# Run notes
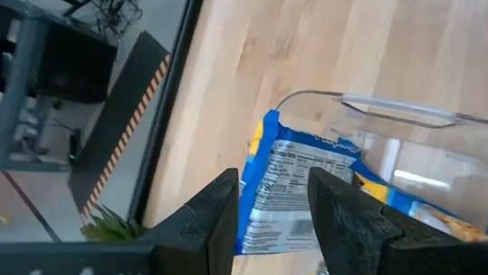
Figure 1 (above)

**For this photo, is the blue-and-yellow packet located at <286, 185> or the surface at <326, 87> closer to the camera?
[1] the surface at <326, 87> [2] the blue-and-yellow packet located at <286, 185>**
[2] the blue-and-yellow packet located at <286, 185>

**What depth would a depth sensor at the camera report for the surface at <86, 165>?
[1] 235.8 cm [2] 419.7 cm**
[1] 235.8 cm

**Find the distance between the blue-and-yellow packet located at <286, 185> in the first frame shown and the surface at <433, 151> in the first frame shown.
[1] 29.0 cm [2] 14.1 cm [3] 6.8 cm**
[2] 14.1 cm

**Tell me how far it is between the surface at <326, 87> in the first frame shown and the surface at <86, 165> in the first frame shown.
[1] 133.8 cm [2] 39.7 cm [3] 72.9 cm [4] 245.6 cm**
[4] 245.6 cm

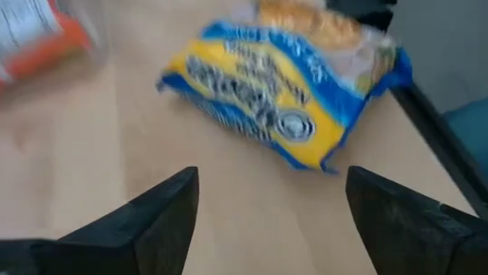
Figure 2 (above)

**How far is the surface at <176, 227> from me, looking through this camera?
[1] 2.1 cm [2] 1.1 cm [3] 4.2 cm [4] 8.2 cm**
[4] 8.2 cm

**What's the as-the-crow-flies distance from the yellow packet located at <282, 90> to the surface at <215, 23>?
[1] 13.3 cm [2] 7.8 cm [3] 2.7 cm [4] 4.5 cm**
[2] 7.8 cm

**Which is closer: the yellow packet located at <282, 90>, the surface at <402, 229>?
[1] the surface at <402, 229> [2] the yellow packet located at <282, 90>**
[1] the surface at <402, 229>

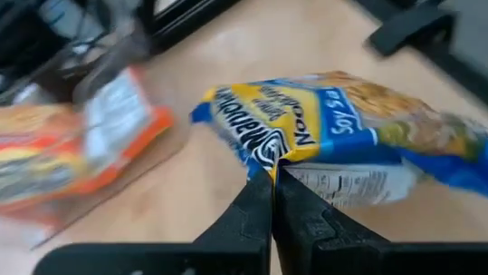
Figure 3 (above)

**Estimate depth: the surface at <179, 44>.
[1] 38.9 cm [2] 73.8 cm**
[1] 38.9 cm

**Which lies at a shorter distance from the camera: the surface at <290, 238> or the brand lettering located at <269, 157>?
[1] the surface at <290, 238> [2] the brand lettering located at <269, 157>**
[1] the surface at <290, 238>

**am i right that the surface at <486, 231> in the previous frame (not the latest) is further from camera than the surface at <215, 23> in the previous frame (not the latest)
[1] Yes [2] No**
[2] No

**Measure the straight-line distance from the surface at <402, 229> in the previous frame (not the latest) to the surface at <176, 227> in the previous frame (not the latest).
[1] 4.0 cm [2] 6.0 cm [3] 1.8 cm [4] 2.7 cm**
[2] 6.0 cm

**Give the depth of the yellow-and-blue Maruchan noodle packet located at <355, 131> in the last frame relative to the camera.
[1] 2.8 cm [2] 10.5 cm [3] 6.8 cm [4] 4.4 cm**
[2] 10.5 cm

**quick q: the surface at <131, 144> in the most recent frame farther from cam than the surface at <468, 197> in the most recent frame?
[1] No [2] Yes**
[2] Yes

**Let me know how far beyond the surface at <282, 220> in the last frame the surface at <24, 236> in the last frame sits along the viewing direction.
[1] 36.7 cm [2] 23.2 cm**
[2] 23.2 cm

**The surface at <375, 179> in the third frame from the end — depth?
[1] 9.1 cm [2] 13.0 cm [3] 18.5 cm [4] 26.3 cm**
[4] 26.3 cm

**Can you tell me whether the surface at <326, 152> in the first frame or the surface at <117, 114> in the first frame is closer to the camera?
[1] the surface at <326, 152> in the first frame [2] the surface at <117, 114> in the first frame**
[1] the surface at <326, 152> in the first frame

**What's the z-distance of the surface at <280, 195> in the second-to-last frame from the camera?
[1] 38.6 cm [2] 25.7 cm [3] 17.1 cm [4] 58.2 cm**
[3] 17.1 cm

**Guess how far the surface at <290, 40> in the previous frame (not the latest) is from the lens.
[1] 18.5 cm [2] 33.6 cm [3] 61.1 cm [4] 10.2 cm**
[1] 18.5 cm

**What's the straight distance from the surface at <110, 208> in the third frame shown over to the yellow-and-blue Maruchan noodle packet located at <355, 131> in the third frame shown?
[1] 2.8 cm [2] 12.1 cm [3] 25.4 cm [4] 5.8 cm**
[3] 25.4 cm

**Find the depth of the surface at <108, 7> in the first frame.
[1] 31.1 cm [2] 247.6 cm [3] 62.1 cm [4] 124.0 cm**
[2] 247.6 cm

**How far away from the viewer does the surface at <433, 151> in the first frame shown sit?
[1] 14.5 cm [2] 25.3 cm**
[2] 25.3 cm

